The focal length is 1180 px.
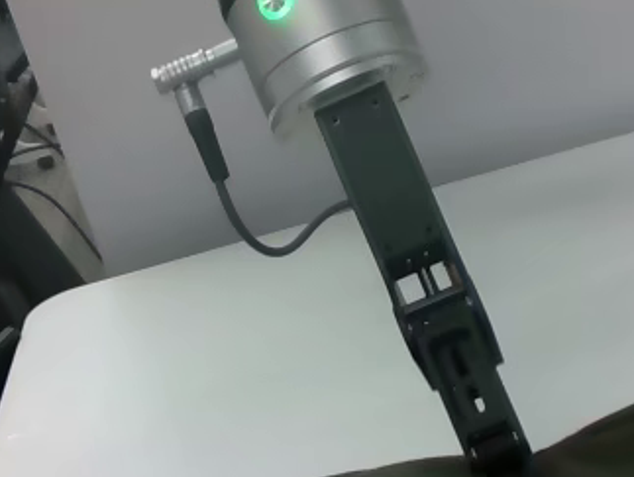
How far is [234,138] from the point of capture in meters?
0.726

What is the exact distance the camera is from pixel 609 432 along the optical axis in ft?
1.389

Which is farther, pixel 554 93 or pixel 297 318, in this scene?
pixel 554 93

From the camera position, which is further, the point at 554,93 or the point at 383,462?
the point at 554,93

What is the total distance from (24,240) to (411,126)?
105.7 cm

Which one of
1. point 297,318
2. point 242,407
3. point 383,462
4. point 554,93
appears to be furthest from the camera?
point 554,93

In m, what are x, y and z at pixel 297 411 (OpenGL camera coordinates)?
(-0.009, -0.076, -0.517)

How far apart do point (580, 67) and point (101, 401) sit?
355 mm

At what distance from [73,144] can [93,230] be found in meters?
0.056

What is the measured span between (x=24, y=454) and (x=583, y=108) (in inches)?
15.61

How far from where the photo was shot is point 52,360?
0.628 metres

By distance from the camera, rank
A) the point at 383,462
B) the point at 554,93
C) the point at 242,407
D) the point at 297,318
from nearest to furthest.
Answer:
the point at 383,462 → the point at 242,407 → the point at 297,318 → the point at 554,93

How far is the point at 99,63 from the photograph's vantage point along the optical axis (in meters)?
0.701

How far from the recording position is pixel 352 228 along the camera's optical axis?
0.696 metres

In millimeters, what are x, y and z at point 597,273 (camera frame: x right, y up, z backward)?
(134, -17, -565)

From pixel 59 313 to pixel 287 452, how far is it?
9.57 inches

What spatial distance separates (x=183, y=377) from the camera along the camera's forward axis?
574 millimetres

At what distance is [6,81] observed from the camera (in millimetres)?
1436

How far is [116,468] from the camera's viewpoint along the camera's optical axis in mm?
510

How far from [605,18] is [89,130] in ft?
1.027

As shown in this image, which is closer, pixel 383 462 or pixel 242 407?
pixel 383 462

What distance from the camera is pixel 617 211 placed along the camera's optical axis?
0.623m

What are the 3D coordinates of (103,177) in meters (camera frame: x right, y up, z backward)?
(-0.129, 0.036, -0.728)
